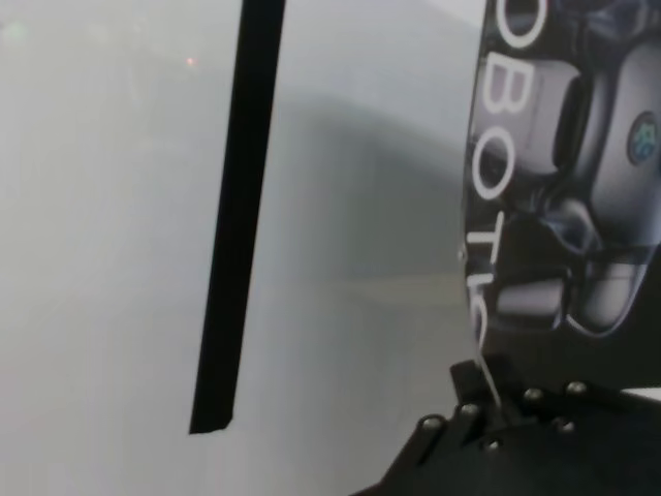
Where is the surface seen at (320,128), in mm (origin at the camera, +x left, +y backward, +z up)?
(6, -229, 48)

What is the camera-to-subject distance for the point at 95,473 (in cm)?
20.6

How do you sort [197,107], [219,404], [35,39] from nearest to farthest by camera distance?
[35,39] < [197,107] < [219,404]

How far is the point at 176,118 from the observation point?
19.5cm

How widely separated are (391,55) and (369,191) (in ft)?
0.17

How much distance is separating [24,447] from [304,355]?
10.1cm

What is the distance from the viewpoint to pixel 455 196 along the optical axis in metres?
0.28

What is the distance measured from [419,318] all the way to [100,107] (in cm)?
16.1

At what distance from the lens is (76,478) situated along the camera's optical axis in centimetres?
20.2

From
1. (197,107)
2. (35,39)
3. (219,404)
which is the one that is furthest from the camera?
(219,404)

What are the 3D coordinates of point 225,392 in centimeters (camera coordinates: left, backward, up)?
(4.1, -22.9, -4.9)

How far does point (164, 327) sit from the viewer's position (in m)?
0.21

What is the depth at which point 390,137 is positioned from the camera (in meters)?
0.25

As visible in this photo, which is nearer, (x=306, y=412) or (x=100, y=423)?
(x=100, y=423)

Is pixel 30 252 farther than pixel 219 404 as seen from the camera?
No

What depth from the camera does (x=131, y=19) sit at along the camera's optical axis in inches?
7.11

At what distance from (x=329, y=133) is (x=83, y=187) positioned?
0.09 metres

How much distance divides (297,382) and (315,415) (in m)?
0.02

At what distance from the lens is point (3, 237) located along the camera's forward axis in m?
0.17

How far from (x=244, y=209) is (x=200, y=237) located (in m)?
0.02

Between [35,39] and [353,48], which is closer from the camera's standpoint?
[35,39]

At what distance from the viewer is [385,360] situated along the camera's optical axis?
0.27 meters

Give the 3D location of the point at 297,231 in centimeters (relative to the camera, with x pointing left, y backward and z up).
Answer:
(1.5, -23.3, 1.0)
